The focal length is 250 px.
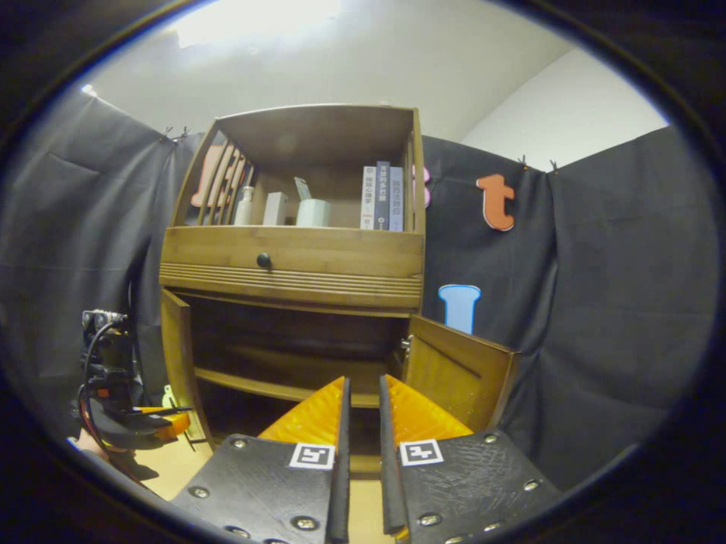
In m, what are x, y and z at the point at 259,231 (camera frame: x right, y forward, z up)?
(-0.165, 0.360, 0.074)

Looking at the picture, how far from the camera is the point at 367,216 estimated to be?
56.2 centimetres

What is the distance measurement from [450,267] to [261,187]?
69.3cm

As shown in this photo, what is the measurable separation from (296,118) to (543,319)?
40.11 inches

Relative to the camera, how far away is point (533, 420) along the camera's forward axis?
533 mm

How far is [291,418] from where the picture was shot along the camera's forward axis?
3.40 inches

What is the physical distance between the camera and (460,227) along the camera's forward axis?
0.74 metres

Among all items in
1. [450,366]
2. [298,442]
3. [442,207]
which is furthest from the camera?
[442,207]

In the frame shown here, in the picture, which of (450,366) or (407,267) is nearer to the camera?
(450,366)

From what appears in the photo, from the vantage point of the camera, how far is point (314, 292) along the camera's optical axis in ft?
1.16

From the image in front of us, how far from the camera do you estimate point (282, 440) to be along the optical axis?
69mm

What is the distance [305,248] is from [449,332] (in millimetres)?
248

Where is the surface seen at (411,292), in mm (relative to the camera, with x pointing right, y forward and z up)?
(71, 351, -33)

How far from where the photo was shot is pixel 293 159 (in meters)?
0.71

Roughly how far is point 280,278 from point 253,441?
1.019 feet

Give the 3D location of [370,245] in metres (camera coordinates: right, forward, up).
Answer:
(0.011, 0.360, 0.044)

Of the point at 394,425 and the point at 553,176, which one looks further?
the point at 553,176

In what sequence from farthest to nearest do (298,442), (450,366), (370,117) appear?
(370,117) > (450,366) > (298,442)

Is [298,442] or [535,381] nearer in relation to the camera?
[298,442]

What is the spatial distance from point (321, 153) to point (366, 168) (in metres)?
0.18

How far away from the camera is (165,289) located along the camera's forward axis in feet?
1.13

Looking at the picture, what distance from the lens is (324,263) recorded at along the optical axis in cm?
35.7

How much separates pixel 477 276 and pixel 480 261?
61 mm
